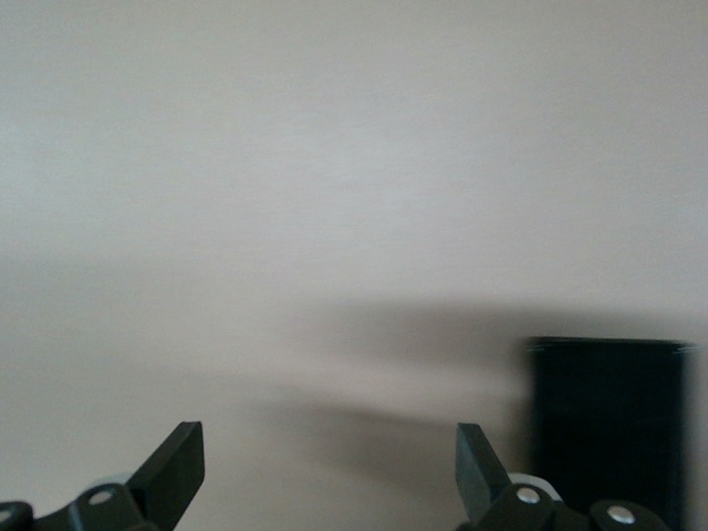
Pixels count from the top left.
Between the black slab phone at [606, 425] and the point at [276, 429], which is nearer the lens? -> black slab phone at [606, 425]
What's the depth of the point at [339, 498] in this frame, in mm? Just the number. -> 242
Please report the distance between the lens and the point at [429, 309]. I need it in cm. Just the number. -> 22.7
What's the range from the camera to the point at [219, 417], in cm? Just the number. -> 25.2
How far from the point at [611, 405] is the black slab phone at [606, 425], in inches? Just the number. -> 0.4
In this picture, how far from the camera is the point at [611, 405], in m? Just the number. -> 0.183
